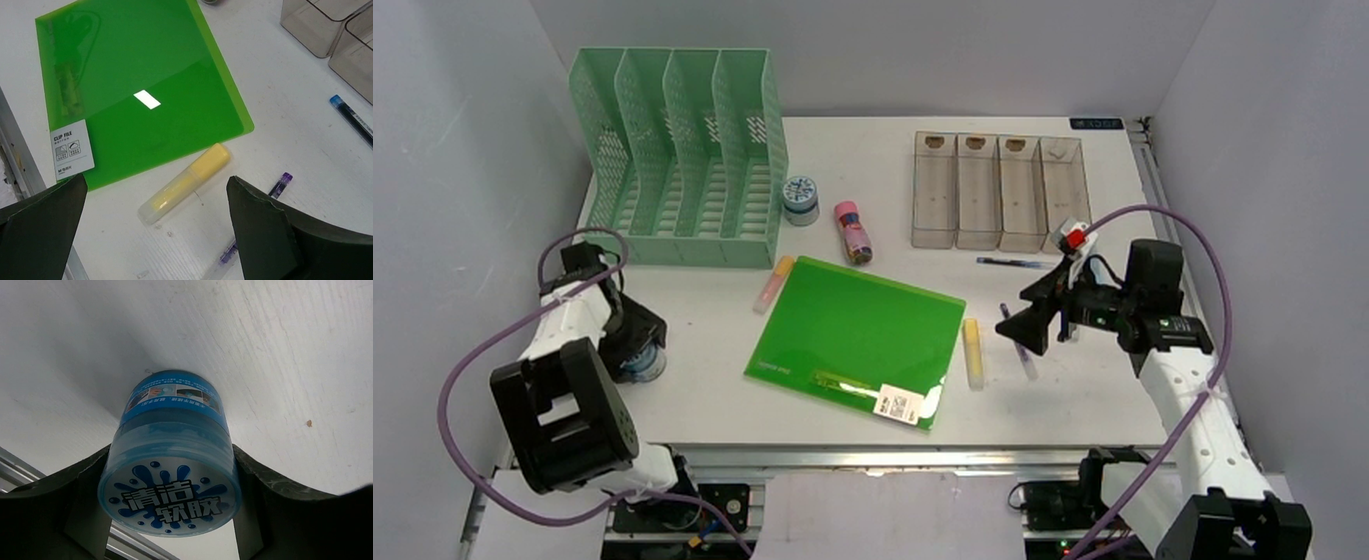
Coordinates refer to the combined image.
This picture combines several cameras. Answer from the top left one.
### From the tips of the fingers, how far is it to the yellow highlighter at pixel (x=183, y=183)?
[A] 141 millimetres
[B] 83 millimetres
A

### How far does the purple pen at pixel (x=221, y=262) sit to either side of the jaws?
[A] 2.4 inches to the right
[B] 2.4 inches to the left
A

